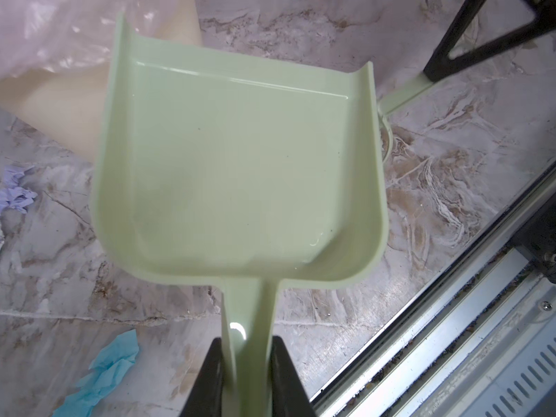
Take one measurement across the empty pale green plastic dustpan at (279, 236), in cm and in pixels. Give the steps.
Physical size: about 11.2 cm
Edges: (91, 203), (382, 254)
Size in pixels = sqrt((382 - 91)^2 + (254 - 203)^2) = 295 px
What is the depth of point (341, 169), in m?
0.12
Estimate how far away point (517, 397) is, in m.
0.25
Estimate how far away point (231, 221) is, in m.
0.11
